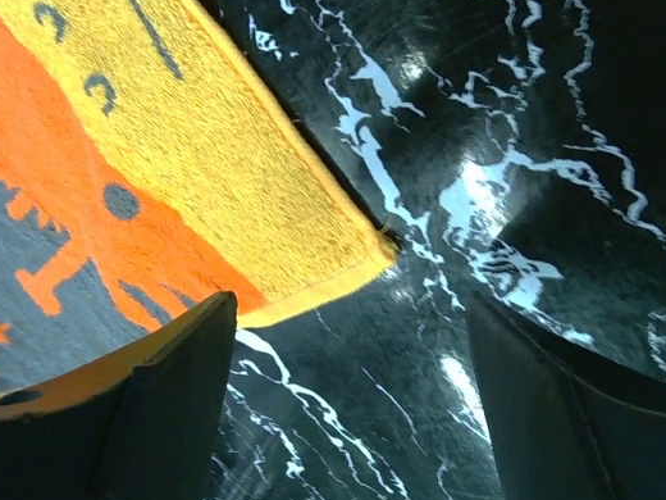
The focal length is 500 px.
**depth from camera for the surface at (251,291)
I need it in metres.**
0.210 m from the camera.

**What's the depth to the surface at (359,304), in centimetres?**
Maybe 19.1 cm.

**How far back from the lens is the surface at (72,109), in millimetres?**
199 mm.

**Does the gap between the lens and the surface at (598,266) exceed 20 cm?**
No

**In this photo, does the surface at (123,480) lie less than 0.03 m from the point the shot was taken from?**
No

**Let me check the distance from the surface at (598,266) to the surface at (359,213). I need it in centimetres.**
They're about 7.3 cm apart.

